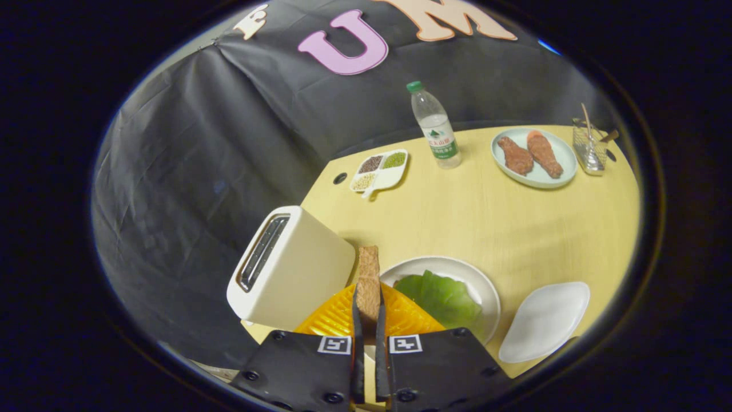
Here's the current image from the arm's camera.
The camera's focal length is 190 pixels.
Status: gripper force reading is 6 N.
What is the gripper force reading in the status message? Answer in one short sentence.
The gripper force reading is 6 N.

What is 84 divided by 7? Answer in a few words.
It is 12.

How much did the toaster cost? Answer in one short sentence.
I can't tell the toaster's price from the photo.

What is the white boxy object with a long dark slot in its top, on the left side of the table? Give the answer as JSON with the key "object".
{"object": "toaster"}

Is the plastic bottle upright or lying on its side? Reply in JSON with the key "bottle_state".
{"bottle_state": "upright"}

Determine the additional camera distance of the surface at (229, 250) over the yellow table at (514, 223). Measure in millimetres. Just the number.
376

